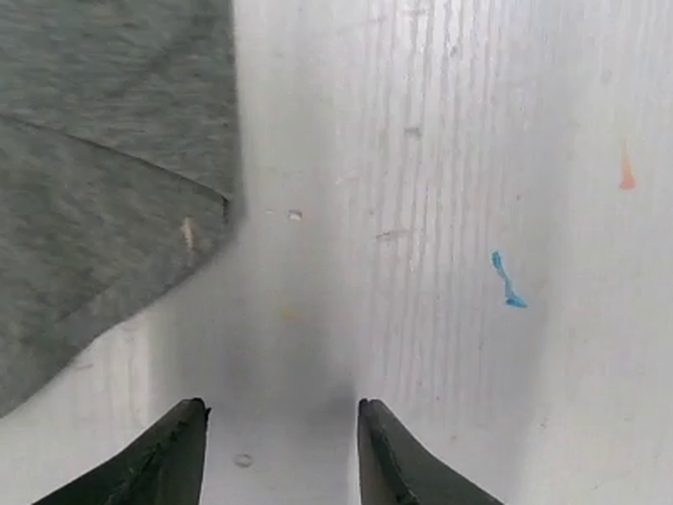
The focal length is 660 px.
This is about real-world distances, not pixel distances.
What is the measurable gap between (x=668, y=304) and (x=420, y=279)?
0.211ft

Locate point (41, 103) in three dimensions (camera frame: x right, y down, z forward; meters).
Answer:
(-0.063, -0.032, 0.140)

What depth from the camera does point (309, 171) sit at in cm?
15.0

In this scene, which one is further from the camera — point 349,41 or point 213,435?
point 213,435

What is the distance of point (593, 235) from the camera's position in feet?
0.52

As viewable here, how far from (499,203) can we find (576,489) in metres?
0.09

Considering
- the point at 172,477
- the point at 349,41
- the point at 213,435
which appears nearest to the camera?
the point at 172,477

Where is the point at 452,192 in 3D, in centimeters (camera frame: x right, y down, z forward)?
(2.7, -1.4, 15.4)

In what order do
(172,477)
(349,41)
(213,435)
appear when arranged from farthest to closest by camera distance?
(213,435) → (349,41) → (172,477)

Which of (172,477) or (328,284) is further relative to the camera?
(328,284)

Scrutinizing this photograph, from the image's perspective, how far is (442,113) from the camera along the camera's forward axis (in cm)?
14.9

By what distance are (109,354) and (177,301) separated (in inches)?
0.86

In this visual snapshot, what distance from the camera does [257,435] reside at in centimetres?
16.5

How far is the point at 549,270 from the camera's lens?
0.527ft

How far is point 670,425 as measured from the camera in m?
0.17

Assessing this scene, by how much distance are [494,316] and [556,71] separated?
0.191 ft

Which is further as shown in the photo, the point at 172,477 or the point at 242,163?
the point at 242,163

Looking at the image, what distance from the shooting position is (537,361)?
166 mm

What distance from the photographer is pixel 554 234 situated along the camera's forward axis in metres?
0.16

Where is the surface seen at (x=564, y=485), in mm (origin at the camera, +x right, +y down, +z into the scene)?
(63, 64, 177)

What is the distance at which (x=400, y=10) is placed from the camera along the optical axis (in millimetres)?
143

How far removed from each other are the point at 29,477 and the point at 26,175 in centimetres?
7.8
